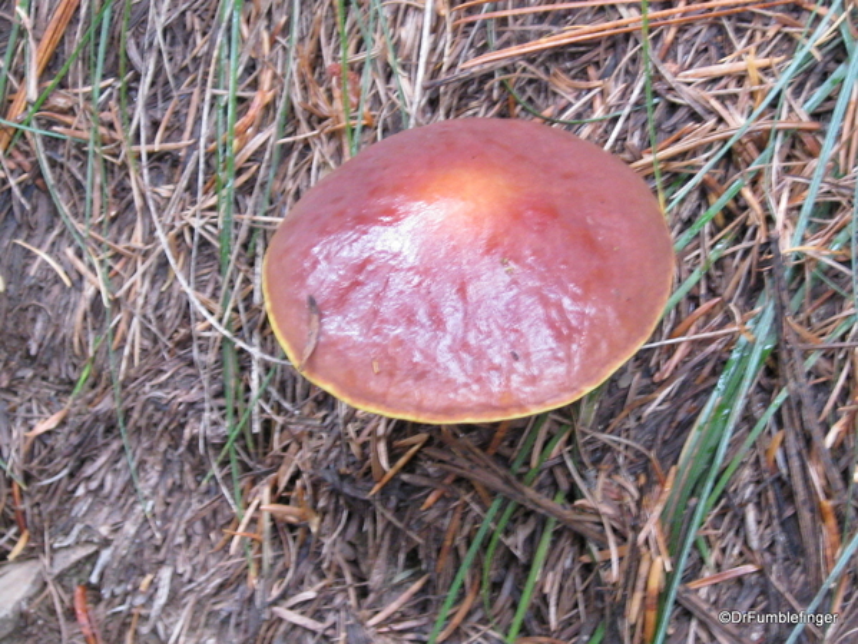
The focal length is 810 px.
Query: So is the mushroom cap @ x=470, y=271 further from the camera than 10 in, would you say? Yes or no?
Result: No.
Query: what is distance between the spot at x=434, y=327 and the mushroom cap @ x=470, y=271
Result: 0.6 in.
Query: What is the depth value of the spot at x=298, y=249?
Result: 7.4 in.
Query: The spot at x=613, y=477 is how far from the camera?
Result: 8.5 in.
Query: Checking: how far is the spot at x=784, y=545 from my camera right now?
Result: 8.1 in.
